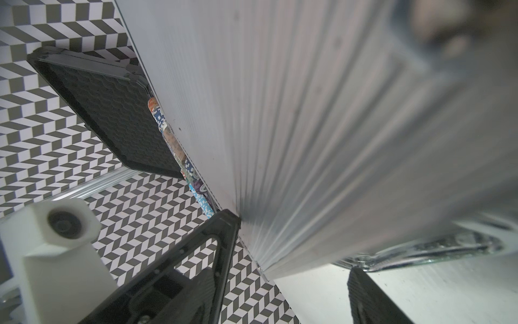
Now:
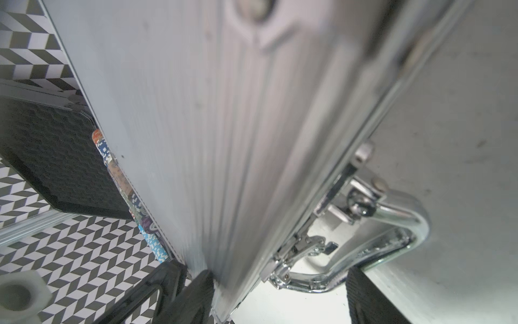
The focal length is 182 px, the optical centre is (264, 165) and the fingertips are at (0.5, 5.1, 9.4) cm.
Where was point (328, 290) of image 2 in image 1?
[372, 271]
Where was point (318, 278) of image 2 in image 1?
[363, 258]
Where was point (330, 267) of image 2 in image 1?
[376, 252]
